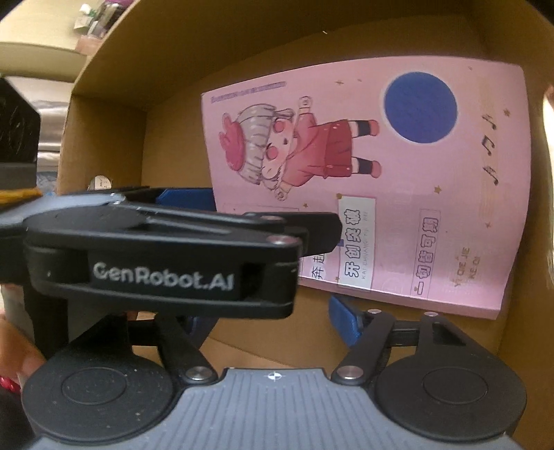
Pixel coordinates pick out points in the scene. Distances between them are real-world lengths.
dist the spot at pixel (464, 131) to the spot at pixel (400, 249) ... 0.073 m
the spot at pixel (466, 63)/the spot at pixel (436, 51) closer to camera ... The spot at pixel (466, 63)
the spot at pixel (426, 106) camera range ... 0.103 m
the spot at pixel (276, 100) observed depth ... 0.147 m
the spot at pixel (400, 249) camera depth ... 0.129 m
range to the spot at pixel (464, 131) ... 0.095 m
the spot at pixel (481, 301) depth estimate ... 0.106 m
